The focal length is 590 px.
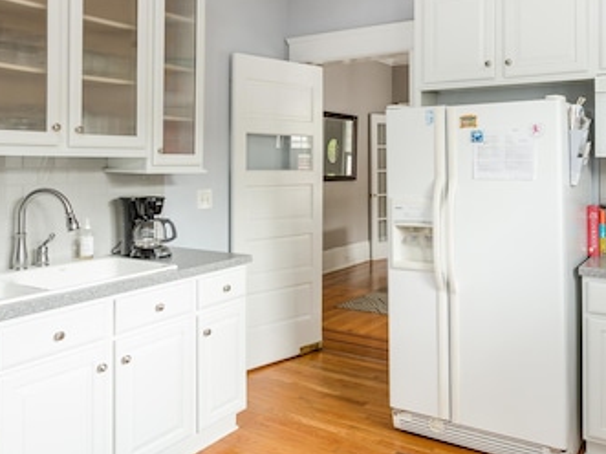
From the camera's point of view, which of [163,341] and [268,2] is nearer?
[163,341]

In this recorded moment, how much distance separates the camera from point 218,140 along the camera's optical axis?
3.88 m

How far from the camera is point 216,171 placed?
3.88m

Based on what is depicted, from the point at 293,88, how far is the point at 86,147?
1.86 m

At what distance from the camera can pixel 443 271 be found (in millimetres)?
2824

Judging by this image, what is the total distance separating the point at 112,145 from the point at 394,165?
1.37 metres

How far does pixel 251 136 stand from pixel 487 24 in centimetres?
174

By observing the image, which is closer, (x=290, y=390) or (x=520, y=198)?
(x=520, y=198)

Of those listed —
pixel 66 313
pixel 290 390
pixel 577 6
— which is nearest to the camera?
pixel 66 313

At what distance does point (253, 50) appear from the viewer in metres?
4.09

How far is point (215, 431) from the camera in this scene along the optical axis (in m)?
3.11

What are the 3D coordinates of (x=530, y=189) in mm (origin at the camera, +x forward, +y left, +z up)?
(2563, -1028, 171)

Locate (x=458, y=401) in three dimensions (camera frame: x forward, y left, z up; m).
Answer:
(2.90, -0.77, -0.84)

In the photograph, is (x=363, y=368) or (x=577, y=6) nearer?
(x=577, y=6)

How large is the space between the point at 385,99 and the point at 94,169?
5440 millimetres

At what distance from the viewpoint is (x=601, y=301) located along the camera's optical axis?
262 cm

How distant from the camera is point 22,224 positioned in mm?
2748

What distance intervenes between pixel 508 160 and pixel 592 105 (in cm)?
86

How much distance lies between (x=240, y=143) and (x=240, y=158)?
0.10 metres

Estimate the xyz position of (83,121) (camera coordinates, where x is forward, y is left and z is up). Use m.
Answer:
(2.67, 0.96, 0.48)

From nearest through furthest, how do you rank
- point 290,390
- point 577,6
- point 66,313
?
point 66,313 < point 577,6 < point 290,390

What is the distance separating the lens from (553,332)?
2584 millimetres

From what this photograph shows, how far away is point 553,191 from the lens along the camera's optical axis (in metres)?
2.50
